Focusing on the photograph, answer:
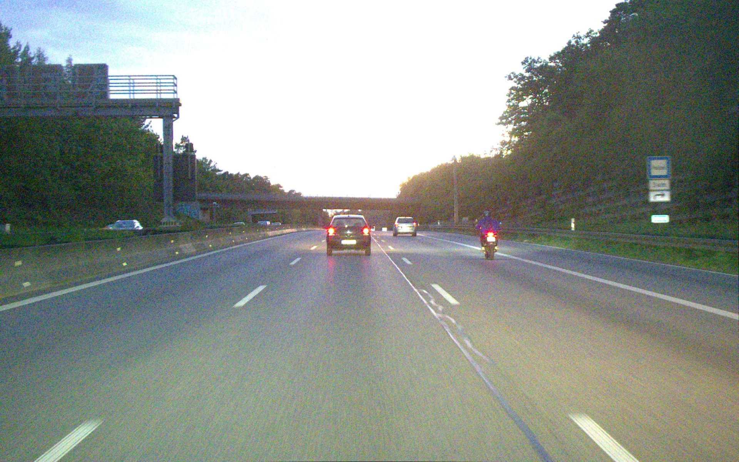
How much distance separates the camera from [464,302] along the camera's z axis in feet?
70.6

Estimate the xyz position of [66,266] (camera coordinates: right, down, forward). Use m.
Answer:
(-6.32, 0.84, 27.69)

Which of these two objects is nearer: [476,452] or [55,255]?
[476,452]

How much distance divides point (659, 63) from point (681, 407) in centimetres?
5449

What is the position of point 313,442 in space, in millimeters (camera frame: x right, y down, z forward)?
(-347, 1407, 8624)

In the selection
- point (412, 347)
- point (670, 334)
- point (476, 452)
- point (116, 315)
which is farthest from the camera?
point (116, 315)

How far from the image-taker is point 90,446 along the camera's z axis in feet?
27.7

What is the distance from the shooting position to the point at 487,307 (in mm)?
20121

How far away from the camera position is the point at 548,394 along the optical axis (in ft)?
35.5

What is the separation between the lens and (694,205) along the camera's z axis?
193ft

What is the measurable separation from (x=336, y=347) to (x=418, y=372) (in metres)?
2.37

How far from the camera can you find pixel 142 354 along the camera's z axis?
13.8 metres

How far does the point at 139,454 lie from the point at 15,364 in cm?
518

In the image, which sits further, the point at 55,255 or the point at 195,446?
the point at 55,255

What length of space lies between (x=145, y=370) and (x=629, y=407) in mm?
4702

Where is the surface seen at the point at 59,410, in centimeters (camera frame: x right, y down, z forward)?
(-232, 138, 992)

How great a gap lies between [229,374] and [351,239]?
33358mm

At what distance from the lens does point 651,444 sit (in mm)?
8596

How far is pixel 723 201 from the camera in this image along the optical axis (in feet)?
177

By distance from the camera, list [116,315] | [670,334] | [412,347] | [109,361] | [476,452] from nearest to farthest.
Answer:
[476,452], [109,361], [412,347], [670,334], [116,315]

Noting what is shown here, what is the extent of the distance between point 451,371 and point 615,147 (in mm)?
67190

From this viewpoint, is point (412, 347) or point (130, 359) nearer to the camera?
point (130, 359)

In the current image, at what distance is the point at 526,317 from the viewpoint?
61.0 ft
